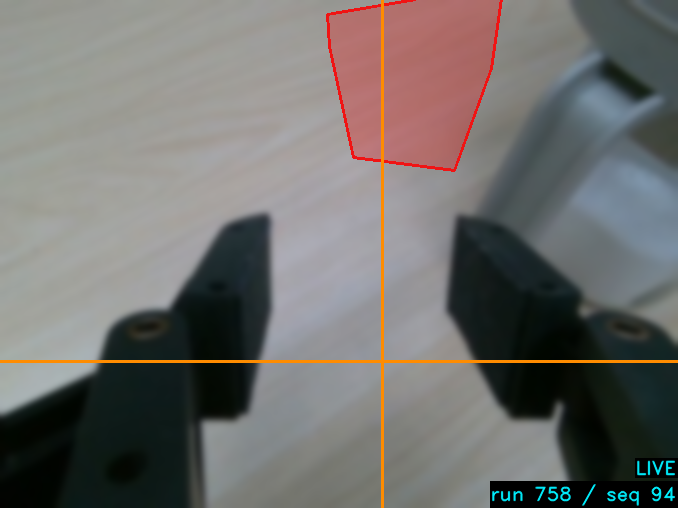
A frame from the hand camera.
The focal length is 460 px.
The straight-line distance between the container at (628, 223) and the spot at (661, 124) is 41 millimetres.
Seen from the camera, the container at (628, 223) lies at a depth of 153 millimetres.
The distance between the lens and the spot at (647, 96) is 114 millimetres.
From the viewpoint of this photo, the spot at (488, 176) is 220 millimetres away.
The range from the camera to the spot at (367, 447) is 145 millimetres.
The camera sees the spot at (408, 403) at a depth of 154 millimetres.
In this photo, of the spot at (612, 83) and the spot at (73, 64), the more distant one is the spot at (73, 64).
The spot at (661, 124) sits 122 millimetres from the camera.
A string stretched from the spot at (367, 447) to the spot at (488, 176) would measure 138 millimetres.
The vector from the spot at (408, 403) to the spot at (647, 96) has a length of 111 millimetres.
